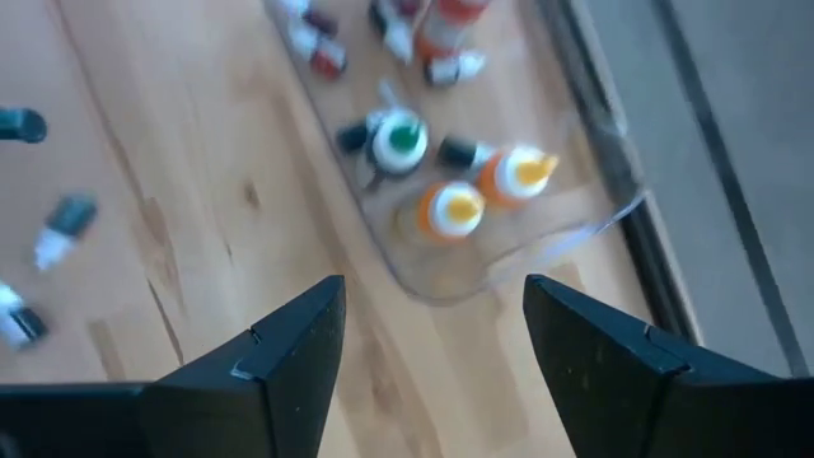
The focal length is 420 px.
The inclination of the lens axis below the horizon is 77 degrees.
